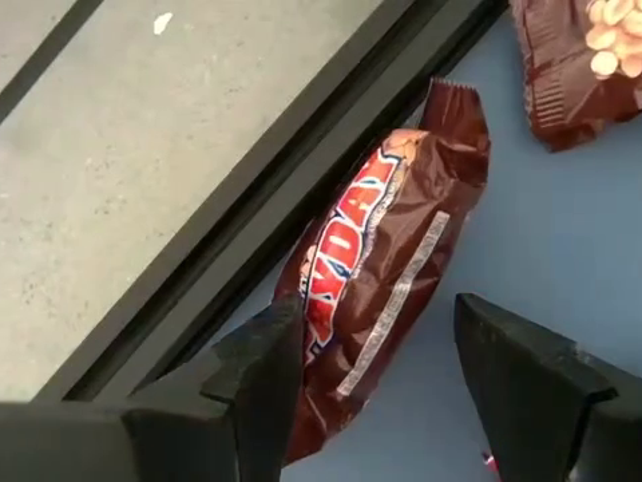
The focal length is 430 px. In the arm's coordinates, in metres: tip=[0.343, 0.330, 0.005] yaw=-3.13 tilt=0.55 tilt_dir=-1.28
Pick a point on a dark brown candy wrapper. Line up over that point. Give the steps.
Dark brown candy wrapper: at (385, 255)
Where the gripper would land: (381, 320)
Gap right in the picture ~ 0.003 m
Gap up in the picture ~ 0.013 m
Picture right, in the arm's axes = (cos(yaw), sin(yaw)) = (cos(-3.13), sin(-3.13)) = (-1.000, -0.012)
Picture up, in the arm's axes = (-sin(yaw), cos(yaw)) = (0.012, -1.000)
Move = gap right * picture right + gap up * picture up = 0.003 * (-1.000, -0.012) + 0.013 * (0.012, -1.000) = (-0.003, -0.013) m
Goal = tip + move = (0.343, 0.330) + (-0.003, -0.013) = (0.340, 0.317) m
Length of the move = sqrt((-0.003)**2 + (-0.013)**2) = 0.013 m
Already lined up (within 0.02 m)? 0.013 < 0.02, so yes
